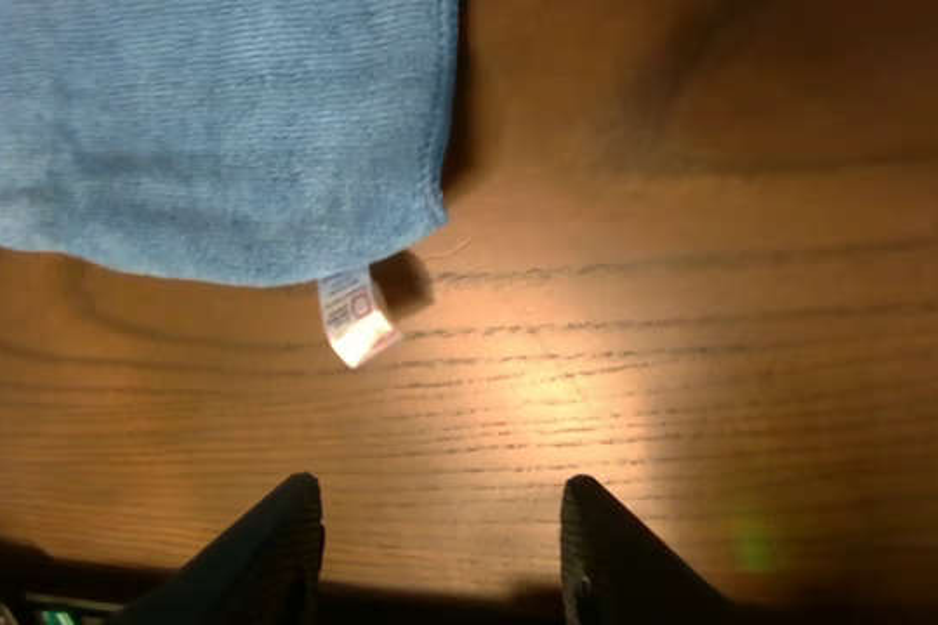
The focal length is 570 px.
need to line the fingers up with the blue cloth seen at (193, 139), which way, left or right?
(1) left (2) right
1
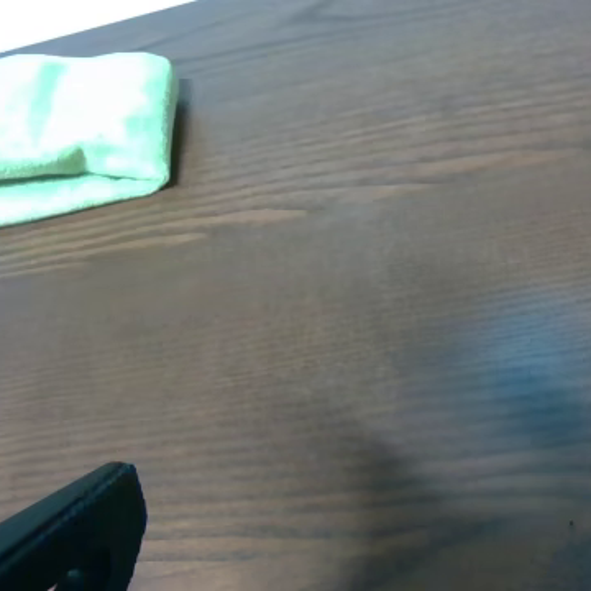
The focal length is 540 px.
need to line the fingers up with the cloth seen at (56, 138), which way, left or right?
(1) left (2) right
1
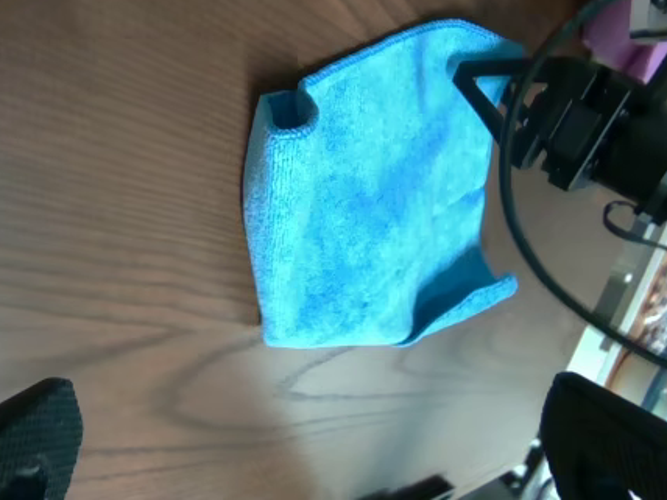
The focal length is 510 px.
need to line the fingers up with the blue cloth seen at (368, 156), which way, left or right?
(1) right (2) left
1
